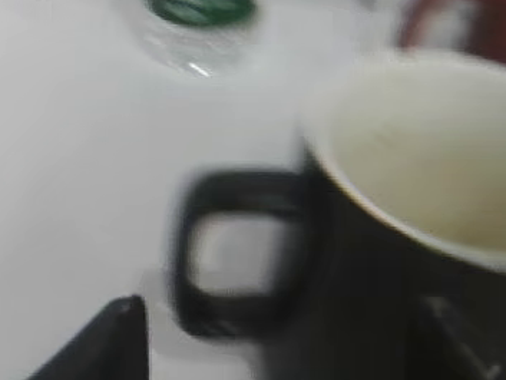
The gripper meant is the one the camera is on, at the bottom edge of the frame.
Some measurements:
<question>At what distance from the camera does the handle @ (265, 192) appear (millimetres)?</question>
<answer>about 175 millimeters</answer>
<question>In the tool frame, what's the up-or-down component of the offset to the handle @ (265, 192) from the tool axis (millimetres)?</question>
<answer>up 5 millimeters</answer>
